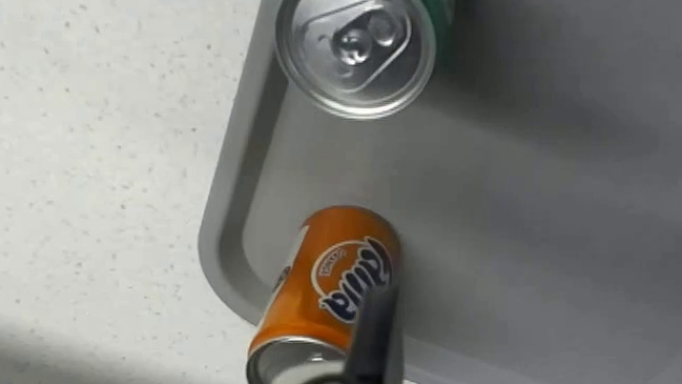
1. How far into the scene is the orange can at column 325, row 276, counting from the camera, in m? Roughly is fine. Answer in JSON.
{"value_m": 0.37}
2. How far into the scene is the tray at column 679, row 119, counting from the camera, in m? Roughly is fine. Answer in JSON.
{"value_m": 0.35}
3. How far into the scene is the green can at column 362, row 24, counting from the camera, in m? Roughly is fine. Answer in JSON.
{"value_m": 0.25}
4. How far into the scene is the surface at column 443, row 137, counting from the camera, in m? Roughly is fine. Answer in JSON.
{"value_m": 0.39}
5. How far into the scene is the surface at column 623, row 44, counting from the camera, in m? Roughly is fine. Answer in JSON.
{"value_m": 0.34}
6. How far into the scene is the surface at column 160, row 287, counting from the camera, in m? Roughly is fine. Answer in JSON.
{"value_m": 0.48}
